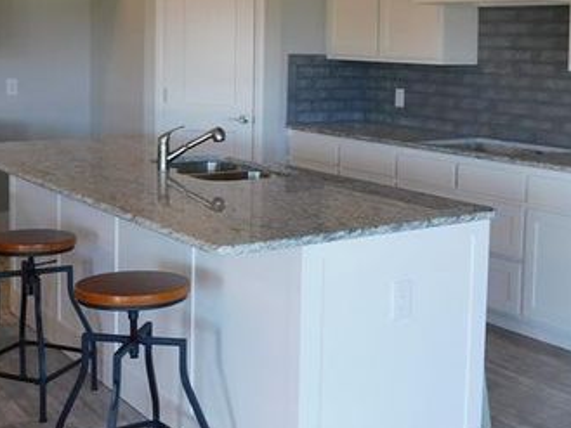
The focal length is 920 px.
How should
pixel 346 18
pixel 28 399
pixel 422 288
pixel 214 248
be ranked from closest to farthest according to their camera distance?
pixel 214 248 < pixel 422 288 < pixel 28 399 < pixel 346 18

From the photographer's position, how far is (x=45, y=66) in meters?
6.48

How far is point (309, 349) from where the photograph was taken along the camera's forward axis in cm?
277

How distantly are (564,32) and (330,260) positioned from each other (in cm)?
266

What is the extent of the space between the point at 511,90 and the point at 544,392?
74.1 inches

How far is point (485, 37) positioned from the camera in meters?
5.26

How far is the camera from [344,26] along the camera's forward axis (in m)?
5.79

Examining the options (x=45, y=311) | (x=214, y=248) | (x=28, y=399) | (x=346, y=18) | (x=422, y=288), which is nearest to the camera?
(x=214, y=248)

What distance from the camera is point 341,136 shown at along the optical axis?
550 cm

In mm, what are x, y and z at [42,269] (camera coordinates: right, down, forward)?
(-944, 208, 3649)

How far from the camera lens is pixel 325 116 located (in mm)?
6062

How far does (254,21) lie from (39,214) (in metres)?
2.09

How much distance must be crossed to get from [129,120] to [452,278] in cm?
359

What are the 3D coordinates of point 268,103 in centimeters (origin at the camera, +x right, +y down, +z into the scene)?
(-11, -71, 581)

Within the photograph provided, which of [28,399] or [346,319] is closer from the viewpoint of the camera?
[346,319]

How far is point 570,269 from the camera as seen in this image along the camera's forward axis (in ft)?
14.0

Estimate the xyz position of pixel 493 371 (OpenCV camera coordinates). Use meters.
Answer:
(0.92, 0.68, 4.15)

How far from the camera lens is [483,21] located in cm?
527

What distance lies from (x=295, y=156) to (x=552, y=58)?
5.73 feet

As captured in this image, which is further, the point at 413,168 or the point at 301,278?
the point at 413,168

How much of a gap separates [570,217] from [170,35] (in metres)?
2.86

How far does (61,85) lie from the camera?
21.5 feet

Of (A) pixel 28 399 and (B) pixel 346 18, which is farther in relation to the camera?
(B) pixel 346 18
